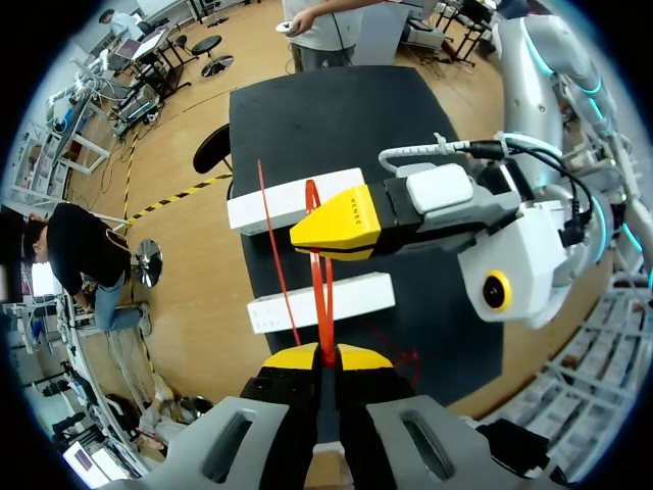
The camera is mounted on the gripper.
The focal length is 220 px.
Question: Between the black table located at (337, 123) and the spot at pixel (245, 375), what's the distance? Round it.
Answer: roughly 1.51 metres

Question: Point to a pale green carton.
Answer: I don't see any pale green carton in this image.

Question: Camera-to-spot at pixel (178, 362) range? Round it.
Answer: roughly 1.20 metres

